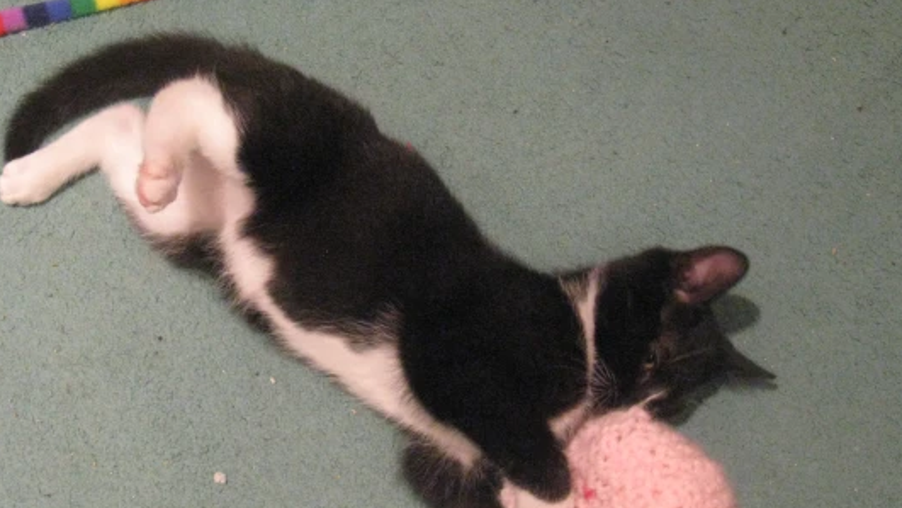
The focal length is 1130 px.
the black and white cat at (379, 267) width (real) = 12.1 centimeters
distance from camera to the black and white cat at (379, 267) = 59.9 centimeters
